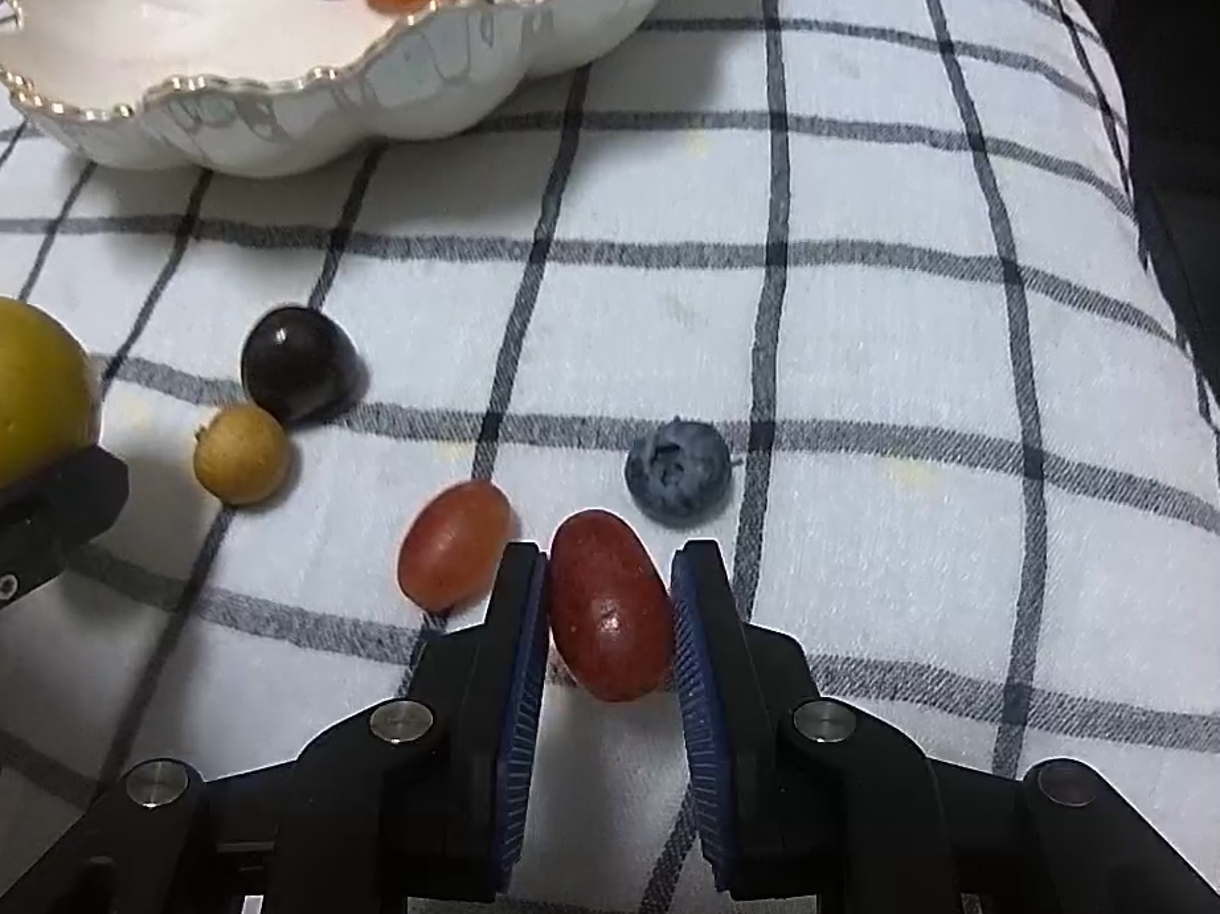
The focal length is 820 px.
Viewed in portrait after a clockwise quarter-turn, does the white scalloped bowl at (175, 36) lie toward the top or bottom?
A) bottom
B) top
B)
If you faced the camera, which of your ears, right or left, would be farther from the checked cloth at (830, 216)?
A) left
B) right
B)
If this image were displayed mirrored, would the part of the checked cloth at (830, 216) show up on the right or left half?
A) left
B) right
A)
